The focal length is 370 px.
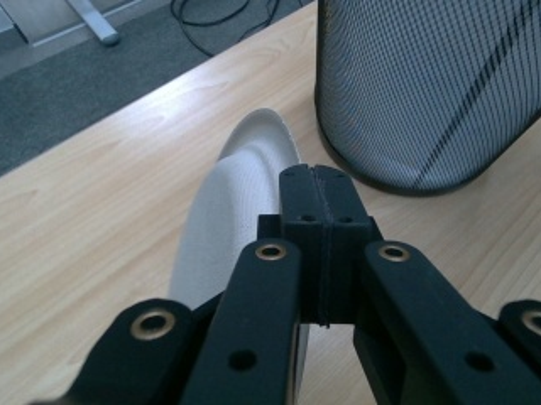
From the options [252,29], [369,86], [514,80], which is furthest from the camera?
[252,29]

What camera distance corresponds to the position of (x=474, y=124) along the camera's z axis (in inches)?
9.80

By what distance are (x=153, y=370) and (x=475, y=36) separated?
219 millimetres

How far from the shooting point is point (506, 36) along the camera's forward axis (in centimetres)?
18.6

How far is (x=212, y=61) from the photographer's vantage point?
44.8 cm

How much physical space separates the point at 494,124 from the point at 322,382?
225mm

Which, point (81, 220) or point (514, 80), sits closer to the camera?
point (514, 80)

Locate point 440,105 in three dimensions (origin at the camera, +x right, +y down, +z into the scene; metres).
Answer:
(0.114, -0.065, 0.239)

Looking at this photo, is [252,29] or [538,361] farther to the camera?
[252,29]

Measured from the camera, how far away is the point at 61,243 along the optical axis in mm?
339

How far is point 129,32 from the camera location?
148.3 centimetres

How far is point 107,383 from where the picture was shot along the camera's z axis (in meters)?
0.051

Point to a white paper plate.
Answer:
[225,210]

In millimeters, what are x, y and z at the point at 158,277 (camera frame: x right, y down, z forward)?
(-96, 64, 318)

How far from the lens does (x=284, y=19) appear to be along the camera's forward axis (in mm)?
481

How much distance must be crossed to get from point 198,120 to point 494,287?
328 millimetres

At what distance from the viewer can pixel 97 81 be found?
1354 millimetres

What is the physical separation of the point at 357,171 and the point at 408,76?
0.128 meters
